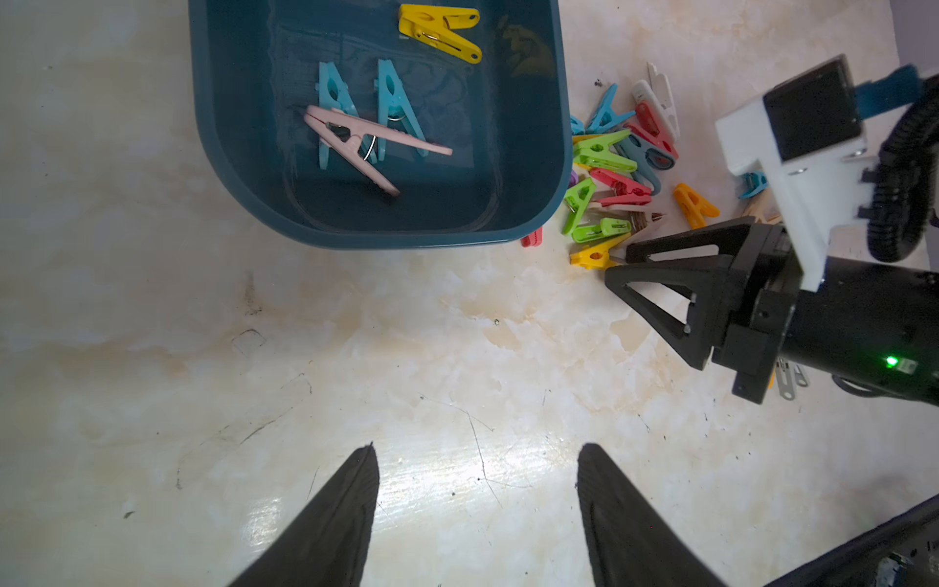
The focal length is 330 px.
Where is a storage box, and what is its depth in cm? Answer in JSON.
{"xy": [385, 239], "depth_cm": 13.6}
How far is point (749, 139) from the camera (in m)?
0.156
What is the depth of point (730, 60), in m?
0.335
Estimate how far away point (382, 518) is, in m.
0.187
